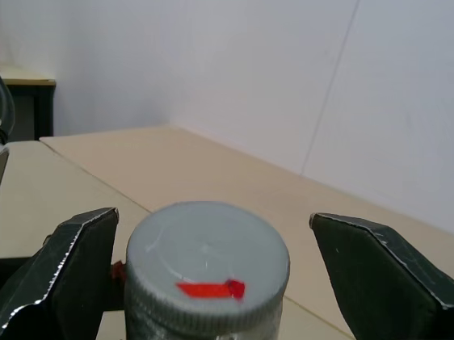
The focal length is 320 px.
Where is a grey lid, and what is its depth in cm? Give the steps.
Location: (208, 256)
Endpoints: (126, 265), (288, 269)
Apparent size = √((288 − 126)² + (269 − 265)²) = 162 px
Physical size ≈ 4.2 cm
Depth = focal length × physical size ÷ apparent size = 320 × 4.2 ÷ 162 = 8.3 cm
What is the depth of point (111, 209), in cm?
8.6
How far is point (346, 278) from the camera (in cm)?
8.1
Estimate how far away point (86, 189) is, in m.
0.481
